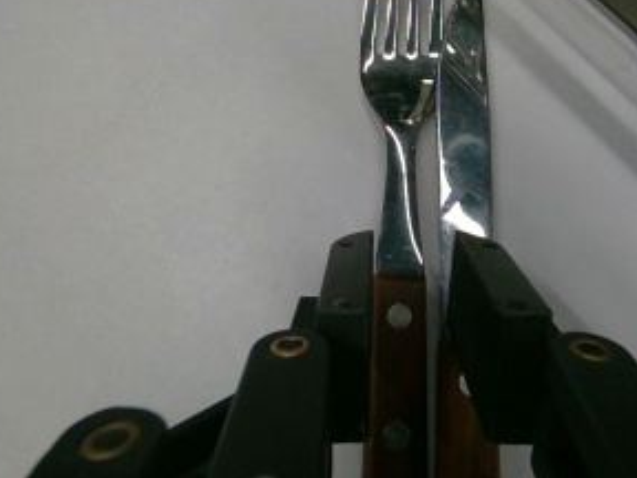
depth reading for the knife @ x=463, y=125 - 0.127 m
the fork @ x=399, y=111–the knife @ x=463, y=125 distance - 0.018 m
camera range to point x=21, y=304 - 0.131 m
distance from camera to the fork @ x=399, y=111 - 0.129 m
